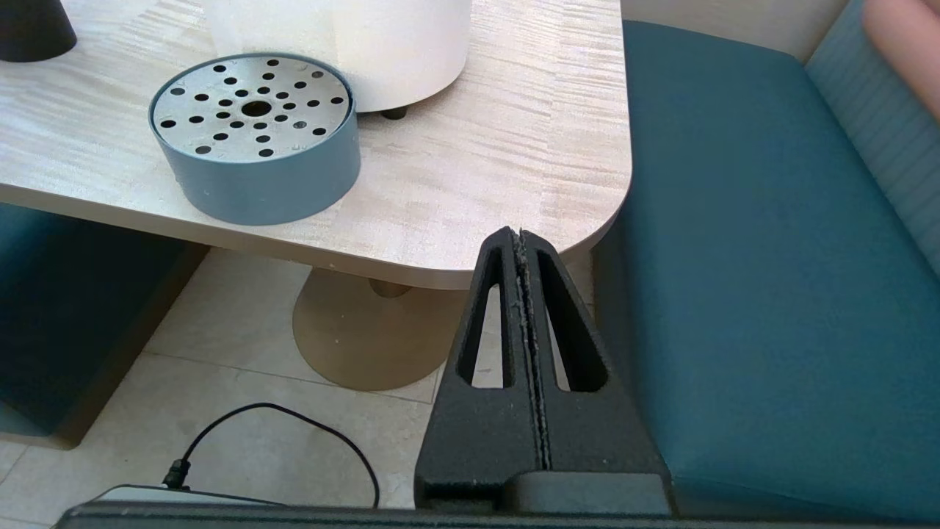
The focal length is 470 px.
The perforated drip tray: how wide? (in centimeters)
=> ~10.9 cm.
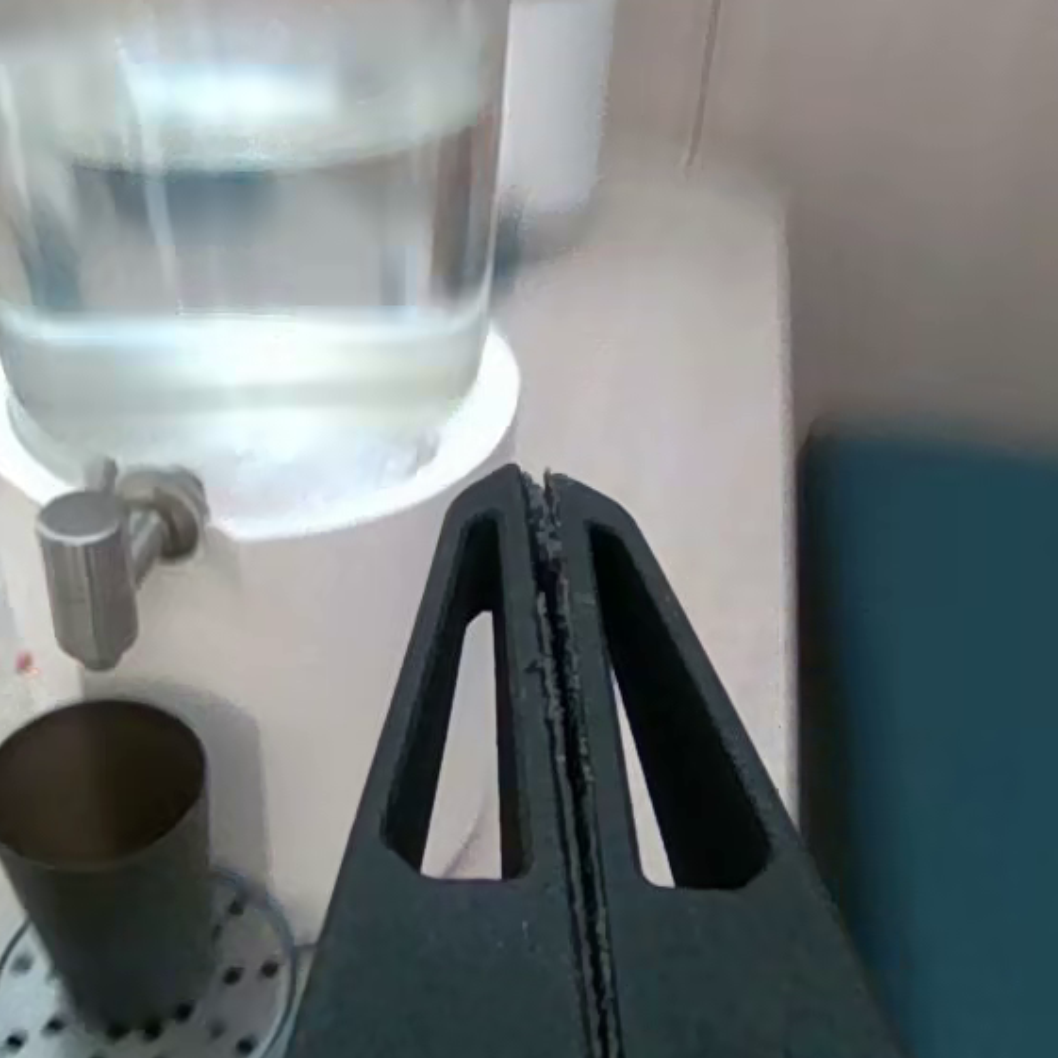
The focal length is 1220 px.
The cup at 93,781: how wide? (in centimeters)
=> ~6.7 cm.
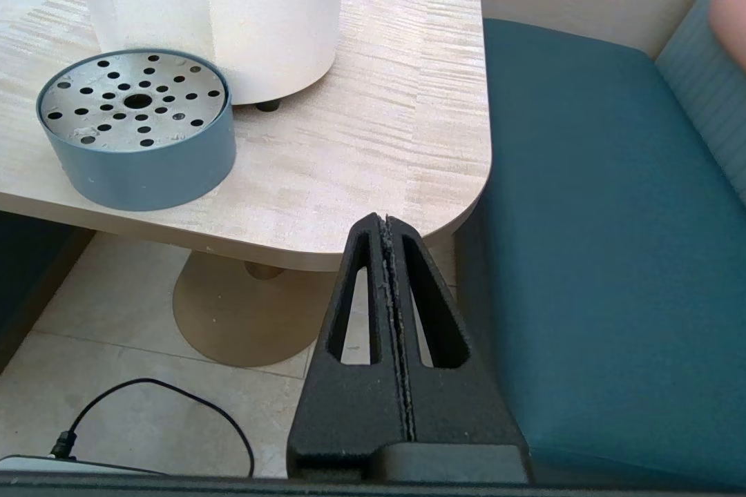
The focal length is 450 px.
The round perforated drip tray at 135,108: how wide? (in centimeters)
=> ~11.0 cm.
